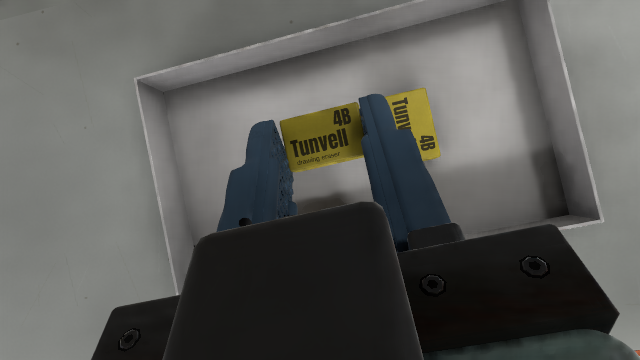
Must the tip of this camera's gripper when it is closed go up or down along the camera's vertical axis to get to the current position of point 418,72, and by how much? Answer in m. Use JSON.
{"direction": "up", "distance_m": 0.038}

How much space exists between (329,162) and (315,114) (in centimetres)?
2.1

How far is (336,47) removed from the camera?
199 mm

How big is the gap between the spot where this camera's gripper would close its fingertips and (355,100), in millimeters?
50

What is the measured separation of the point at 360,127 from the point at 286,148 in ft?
0.107

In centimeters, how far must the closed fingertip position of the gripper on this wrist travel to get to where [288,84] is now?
5.9

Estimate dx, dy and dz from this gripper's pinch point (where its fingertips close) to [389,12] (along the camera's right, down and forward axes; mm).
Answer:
(31, -60, 16)

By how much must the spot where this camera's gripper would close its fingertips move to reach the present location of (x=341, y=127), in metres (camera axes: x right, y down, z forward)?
(0.008, -0.003, -0.002)

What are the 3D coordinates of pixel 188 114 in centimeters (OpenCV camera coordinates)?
(-7.5, -3.7, 21.0)

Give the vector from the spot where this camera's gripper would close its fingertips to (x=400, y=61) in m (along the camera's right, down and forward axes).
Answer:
(0.041, -0.044, 0.037)

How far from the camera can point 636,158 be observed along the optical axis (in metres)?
0.180

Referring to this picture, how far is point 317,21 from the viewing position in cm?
20.2

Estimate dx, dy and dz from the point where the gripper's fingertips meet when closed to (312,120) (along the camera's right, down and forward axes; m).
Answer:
(-0.005, -0.006, -0.001)

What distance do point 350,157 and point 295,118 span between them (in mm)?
29

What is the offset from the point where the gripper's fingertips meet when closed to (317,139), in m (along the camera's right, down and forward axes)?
(-0.002, 0.002, -0.001)

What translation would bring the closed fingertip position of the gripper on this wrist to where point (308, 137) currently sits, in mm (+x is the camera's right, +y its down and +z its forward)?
(-6, 1, 0)

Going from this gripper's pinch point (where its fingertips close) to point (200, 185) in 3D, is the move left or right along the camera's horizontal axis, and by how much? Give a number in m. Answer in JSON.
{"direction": "left", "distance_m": 0.069}

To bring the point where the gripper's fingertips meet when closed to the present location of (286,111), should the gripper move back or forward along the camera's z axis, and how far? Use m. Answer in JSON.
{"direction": "forward", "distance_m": 0.045}

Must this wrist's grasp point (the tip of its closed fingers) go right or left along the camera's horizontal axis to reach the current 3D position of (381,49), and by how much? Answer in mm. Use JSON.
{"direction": "right", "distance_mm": 31}

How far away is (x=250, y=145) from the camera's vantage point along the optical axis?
138 mm
